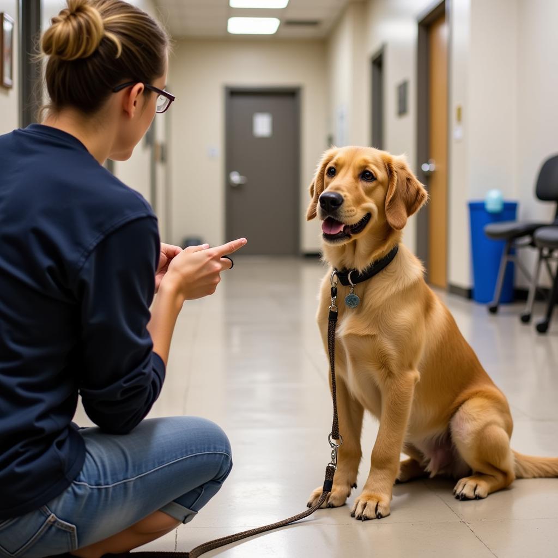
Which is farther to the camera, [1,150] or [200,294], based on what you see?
[200,294]

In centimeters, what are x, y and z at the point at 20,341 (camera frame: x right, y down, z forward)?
(-40, 10, 107)

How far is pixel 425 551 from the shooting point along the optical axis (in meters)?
1.56

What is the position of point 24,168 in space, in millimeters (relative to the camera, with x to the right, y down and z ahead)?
(-401, -174, 1101)

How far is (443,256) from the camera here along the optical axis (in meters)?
7.33

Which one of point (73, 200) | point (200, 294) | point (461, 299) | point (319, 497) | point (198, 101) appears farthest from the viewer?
point (198, 101)

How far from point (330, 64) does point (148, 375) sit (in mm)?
11038

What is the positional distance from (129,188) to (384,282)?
2.83 feet

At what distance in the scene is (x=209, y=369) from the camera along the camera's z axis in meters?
3.58

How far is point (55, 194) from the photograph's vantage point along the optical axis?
107 centimetres

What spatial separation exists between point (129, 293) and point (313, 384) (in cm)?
227

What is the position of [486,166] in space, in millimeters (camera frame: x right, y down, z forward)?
(1865, -1010, 6262)

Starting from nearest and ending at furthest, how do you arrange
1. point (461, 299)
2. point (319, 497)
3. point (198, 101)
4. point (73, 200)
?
point (73, 200) < point (319, 497) < point (461, 299) < point (198, 101)

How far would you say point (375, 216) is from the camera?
6.12ft

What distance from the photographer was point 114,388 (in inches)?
43.3

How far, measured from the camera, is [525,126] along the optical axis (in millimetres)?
6090

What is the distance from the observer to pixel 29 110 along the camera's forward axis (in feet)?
13.9

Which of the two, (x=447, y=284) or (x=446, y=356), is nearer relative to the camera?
(x=446, y=356)

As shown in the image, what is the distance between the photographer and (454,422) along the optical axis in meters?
1.90

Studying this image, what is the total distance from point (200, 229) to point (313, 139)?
248cm

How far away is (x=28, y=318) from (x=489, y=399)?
1307mm

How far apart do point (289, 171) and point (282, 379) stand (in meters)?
9.02

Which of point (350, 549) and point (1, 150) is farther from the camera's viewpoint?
point (350, 549)
